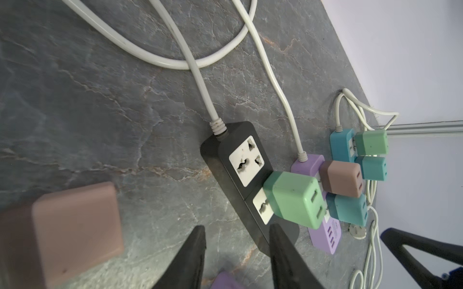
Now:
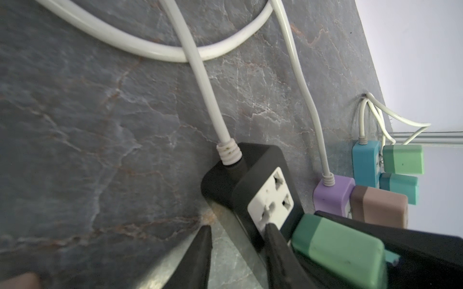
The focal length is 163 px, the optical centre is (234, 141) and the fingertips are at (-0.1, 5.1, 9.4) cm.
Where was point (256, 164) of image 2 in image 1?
[234, 132]
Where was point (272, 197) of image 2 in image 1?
[247, 155]
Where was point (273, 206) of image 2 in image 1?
[248, 161]
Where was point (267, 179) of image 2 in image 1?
[243, 142]
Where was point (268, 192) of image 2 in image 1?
[243, 151]
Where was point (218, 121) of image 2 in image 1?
[210, 106]
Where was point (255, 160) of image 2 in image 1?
[233, 129]
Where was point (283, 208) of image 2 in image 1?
[256, 164]
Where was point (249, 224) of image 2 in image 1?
[230, 168]
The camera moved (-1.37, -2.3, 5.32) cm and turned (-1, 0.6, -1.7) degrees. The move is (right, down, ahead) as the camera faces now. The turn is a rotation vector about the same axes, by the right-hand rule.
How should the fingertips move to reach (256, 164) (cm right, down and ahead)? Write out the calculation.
In image 1: (234, 132)
Lens distortion: small
Corrected for the turn = (234, 132) rotated by (1, -0.6, 1.7) degrees = (233, 129)
Disparity in y = 129 - 164 = -35 px
Pixels from centre = 129 - 141 = -12 px
Depth = (focal length * move down - pixels from centre * move ahead) / disparity = (163 * (-2.3) - (-12) * 5.32) / (-35) = (-374.9 - (-63.84)) / (-35) = -311.06 / (-35) = 8.9 cm
Right of the camera = (x - centre x) * depth / focal length = (256 - 234) * 8.9 / 163 = 1.2 cm
Down from the camera = (y - centre y) * depth / focal length = (164 - 141) * 8.9 / 163 = 1.3 cm
From the fingertips = (right, down, depth) - fingertips = (1.2, 1.3, 8.9) - (-0.1, 5.1, 9.4) = (1.3, -3.8, -0.5) cm
Between the fingers? no
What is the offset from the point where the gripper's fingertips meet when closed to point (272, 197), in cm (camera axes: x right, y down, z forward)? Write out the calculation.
In image 1: (247, 155)
Lens distortion: small
Corrected for the turn = (247, 155) rotated by (1, -0.6, 1.7) degrees = (245, 152)
Disparity in y = 152 - 197 = -45 px
Pixels from centre = 152 - 141 = 11 px
Depth = (focal length * move down - pixels from centre * move ahead) / disparity = (163 * (-2.3) - 11 * 5.32) / (-45) = (-374.9 - 58.52) / (-45) = -433.42 / (-45) = 9.6 cm
Right of the camera ~ 2.3 cm
Down from the camera ~ 3.1 cm
From the fingertips = (right, down, depth) - fingertips = (2.3, 3.1, 9.6) - (-0.1, 5.1, 9.4) = (2.4, -2.0, 0.2) cm
Between the fingers? maybe
